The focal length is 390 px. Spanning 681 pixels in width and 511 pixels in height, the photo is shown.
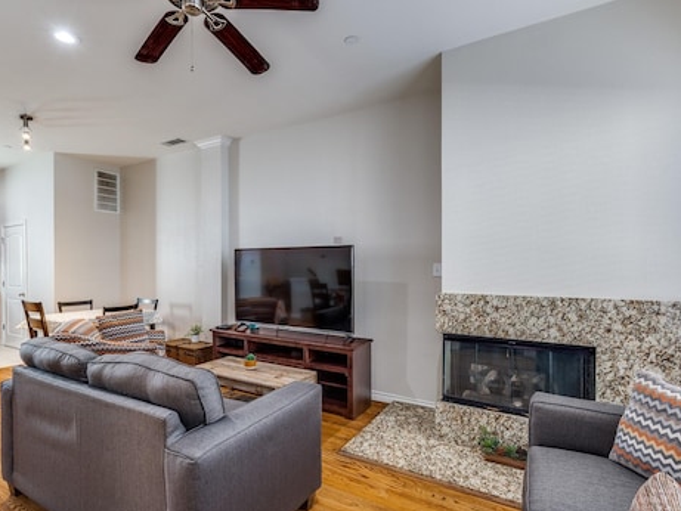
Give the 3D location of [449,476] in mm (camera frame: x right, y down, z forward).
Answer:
(648, 1340, 2404)

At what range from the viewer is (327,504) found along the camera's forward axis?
2.08m

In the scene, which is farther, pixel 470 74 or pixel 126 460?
pixel 470 74

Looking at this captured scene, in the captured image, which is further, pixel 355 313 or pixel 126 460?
pixel 355 313

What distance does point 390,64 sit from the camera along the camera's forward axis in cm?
309

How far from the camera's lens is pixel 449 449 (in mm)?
2748

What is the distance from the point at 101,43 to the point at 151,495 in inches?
110

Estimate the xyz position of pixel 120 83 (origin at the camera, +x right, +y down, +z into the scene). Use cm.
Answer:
(-185, -144, 317)

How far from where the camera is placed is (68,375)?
172cm

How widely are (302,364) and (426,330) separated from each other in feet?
3.81

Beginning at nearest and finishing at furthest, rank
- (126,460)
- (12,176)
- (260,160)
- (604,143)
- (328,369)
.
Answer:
1. (126,460)
2. (604,143)
3. (328,369)
4. (260,160)
5. (12,176)

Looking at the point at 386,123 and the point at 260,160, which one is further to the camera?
the point at 260,160

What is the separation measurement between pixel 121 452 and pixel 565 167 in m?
2.87

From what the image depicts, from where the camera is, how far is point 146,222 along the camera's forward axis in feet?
18.2

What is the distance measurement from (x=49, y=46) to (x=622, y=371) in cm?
423

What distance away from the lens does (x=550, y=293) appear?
265 centimetres

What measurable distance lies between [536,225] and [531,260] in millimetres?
232

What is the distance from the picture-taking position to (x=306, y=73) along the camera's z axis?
3.16 meters

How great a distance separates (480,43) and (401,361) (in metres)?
2.62

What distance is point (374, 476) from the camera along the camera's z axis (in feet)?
7.86

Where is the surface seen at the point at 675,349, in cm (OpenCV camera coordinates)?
(184, 53, 235)

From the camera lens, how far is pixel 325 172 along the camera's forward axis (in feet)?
13.5

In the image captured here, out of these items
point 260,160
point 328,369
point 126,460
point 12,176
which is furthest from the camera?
point 12,176
